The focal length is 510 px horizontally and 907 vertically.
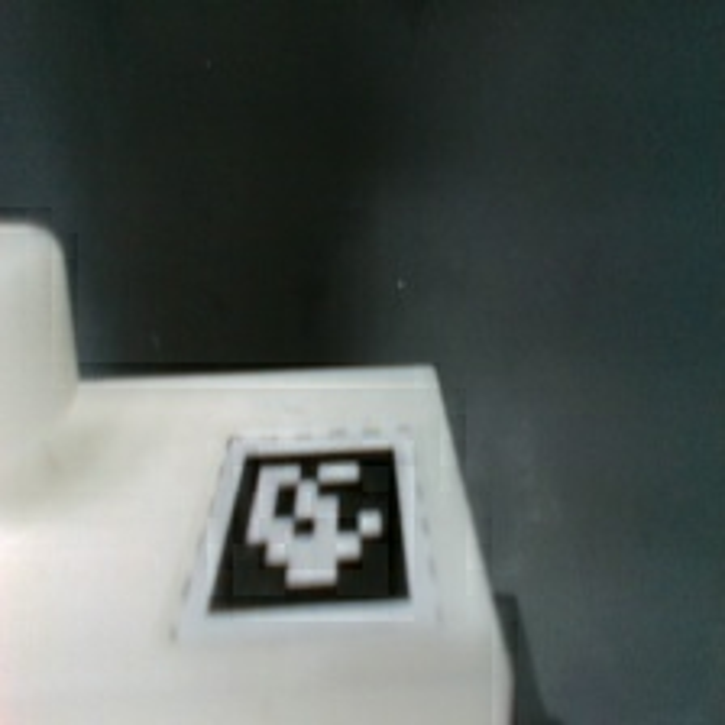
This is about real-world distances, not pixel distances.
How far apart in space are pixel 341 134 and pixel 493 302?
0.148 feet

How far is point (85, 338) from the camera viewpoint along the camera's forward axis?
5.03 inches

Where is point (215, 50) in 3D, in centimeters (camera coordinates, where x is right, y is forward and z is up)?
(-3.4, 11.5, 3.9)

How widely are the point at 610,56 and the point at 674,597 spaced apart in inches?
3.63

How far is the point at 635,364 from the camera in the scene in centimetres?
13.5

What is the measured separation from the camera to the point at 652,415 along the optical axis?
0.138 metres

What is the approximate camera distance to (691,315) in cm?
13.3

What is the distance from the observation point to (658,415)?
0.139m

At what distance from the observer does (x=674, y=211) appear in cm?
12.7

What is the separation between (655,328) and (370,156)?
7.8cm

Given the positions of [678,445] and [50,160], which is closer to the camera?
[50,160]

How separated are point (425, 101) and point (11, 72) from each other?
0.093 metres

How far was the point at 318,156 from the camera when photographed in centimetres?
12.1

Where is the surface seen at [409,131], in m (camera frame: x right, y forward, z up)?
(0.010, 0.120, 0.030)

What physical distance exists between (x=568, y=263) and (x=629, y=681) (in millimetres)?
80

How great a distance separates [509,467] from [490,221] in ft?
0.130

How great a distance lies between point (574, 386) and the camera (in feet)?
0.445

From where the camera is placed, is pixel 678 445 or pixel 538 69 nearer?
pixel 538 69

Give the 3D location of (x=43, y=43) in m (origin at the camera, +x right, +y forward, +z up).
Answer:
(-0.072, 0.113, 0.039)

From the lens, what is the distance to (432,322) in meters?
0.130
